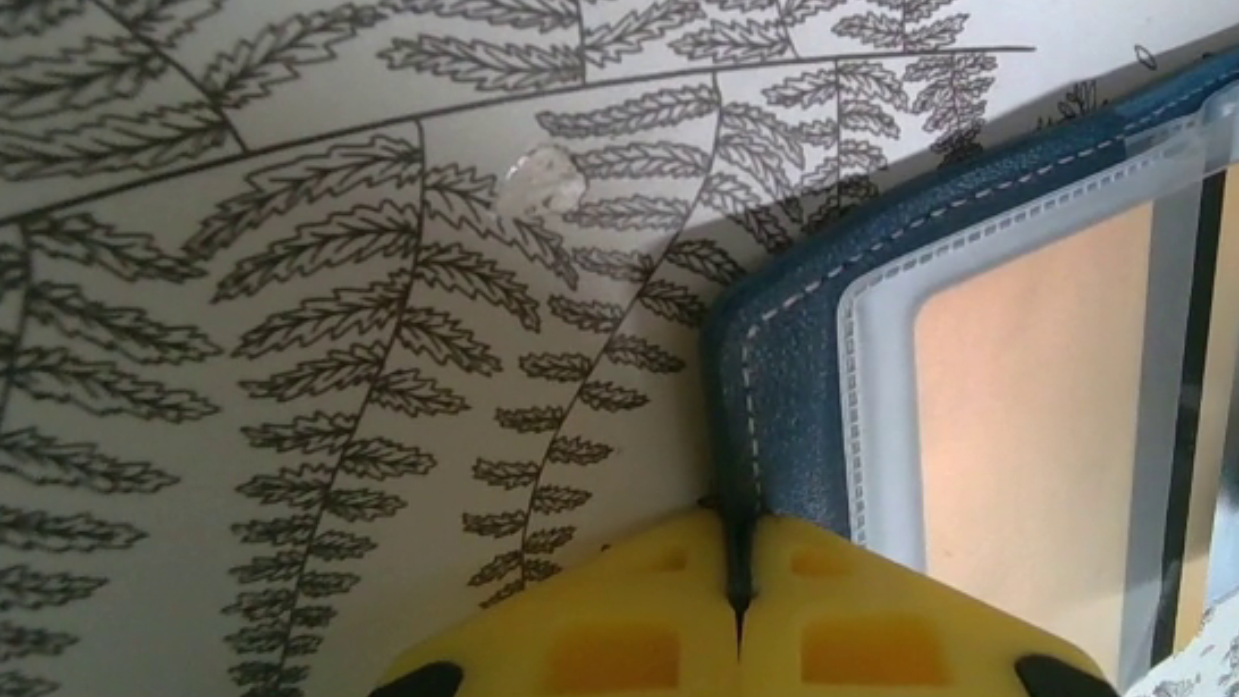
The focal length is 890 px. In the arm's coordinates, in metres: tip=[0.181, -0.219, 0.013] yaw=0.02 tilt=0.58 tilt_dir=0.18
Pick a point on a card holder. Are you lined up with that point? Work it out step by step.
Card holder: at (1017, 378)
Going straight down, the gripper lands at: (722, 546)
Error right in the picture ≈ 0.034 m
Error up in the picture ≈ 0.013 m
Picture right, in the arm's axes = (cos(yaw), sin(yaw)) = (cos(0.02), sin(0.02)) = (1.000, 0.020)
Picture up, in the arm's axes = (-sin(yaw), cos(yaw)) = (-0.020, 1.000)
Move = error right × picture right + error up × picture up = 0.034 × (1.000, 0.020) + 0.013 × (-0.020, 1.000) = (0.034, 0.014) m
Target = tip + move = (0.181, -0.219) + (0.034, 0.014) = (0.215, -0.205) m
Length of the move = √(0.034² + 0.014²) = 0.037 m
Lined up (within 0.02 m)? 0.037 ≥ 0.02, so no
